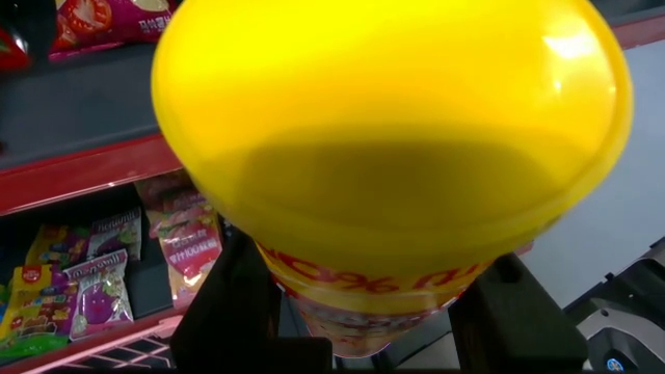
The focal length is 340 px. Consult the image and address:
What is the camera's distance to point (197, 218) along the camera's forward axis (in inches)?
27.34

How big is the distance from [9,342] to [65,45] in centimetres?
52.3

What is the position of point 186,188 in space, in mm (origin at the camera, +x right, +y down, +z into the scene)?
(-339, -6, 770)

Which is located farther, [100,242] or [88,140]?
[100,242]

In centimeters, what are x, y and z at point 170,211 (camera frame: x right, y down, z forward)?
(-35.3, 4.3, 72.4)

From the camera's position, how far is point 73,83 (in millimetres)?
375

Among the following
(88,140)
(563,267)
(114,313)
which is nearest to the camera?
(88,140)

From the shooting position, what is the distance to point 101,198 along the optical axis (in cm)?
75.4

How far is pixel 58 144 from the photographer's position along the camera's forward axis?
31.2 cm

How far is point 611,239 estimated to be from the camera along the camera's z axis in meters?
1.366

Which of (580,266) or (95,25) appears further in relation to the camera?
(580,266)

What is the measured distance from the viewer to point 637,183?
59.83 inches

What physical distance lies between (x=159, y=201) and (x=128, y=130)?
1.541 feet

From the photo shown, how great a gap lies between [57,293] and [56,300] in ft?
0.046

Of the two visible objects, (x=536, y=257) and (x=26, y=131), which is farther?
(x=536, y=257)

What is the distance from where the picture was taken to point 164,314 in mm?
620

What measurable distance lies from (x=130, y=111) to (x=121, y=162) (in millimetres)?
56

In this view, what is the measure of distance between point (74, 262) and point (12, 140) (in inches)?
17.59

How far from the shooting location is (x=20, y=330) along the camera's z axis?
586 mm

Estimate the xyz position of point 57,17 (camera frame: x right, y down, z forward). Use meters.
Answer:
(-0.322, -0.201, 0.390)

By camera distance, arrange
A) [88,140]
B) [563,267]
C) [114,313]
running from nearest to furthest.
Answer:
[88,140] → [114,313] → [563,267]

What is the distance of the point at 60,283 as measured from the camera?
25.26 inches

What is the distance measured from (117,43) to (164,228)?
38.3 centimetres
